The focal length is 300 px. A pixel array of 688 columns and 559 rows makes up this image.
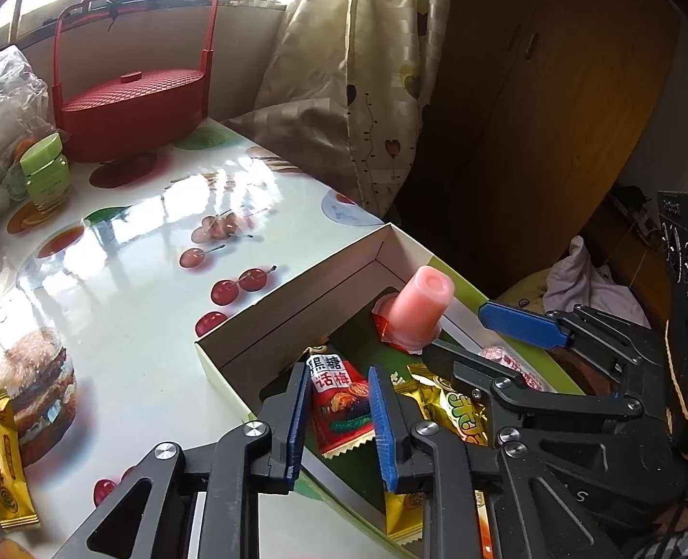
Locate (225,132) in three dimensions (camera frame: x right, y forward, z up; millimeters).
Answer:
(-152, 329, 194)

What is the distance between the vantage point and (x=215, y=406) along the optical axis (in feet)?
0.410

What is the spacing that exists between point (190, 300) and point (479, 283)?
3.056 ft

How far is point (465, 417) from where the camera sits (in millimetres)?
129

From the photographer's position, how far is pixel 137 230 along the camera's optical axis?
186mm

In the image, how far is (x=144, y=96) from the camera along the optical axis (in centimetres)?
22.2

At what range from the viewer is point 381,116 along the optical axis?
52.8 centimetres

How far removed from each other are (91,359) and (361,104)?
57.2 cm

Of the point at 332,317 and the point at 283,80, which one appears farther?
the point at 283,80

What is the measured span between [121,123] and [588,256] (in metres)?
1.130

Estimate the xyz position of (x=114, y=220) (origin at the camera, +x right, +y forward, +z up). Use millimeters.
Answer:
(-188, 185, 52)

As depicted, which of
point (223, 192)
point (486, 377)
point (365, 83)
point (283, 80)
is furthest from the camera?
point (283, 80)

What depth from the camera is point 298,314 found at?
6.68 inches

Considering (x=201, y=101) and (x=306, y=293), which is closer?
(x=306, y=293)

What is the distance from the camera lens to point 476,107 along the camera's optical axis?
645mm

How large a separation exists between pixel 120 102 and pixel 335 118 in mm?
402

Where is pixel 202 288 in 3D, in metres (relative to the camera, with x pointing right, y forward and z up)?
(-0.087, 0.168, -0.004)

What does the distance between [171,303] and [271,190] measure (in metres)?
0.142

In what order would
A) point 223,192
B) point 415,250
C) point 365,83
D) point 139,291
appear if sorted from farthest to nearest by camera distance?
point 365,83 → point 223,192 → point 415,250 → point 139,291

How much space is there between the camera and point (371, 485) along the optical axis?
11.6 cm

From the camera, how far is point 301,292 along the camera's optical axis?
158mm

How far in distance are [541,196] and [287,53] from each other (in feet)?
2.415

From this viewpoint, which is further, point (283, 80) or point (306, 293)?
point (283, 80)
